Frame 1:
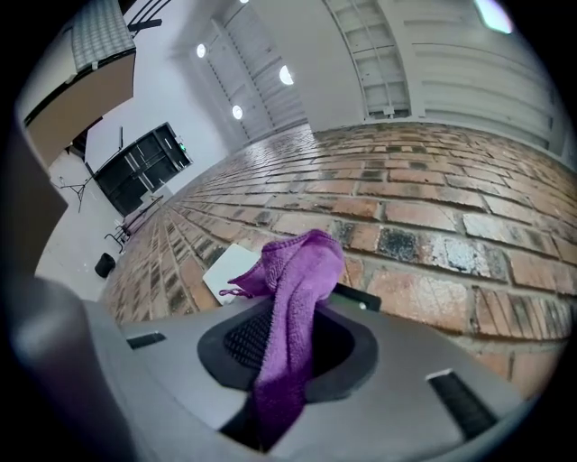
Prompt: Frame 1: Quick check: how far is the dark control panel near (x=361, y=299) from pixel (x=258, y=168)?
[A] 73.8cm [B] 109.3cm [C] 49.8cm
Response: [A]

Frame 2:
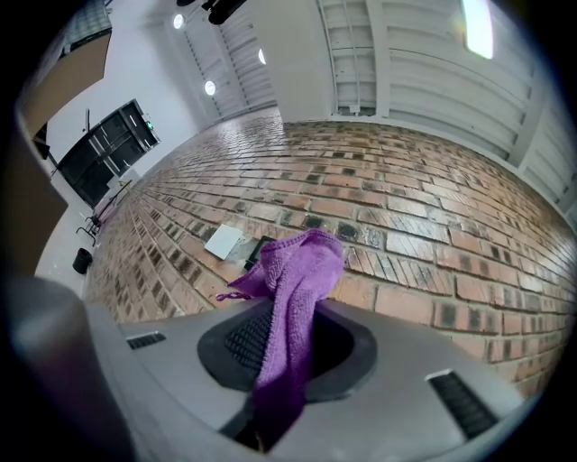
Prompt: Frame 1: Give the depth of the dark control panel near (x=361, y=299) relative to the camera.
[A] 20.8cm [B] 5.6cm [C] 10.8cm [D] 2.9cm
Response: [C]

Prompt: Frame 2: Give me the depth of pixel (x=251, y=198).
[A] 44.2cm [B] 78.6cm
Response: [A]

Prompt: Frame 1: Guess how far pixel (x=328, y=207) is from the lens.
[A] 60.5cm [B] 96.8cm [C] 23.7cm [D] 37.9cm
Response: [C]

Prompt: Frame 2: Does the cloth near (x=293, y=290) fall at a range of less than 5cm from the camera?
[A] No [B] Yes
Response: [A]

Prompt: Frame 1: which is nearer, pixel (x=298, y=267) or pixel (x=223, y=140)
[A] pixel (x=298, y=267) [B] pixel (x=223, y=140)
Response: [A]

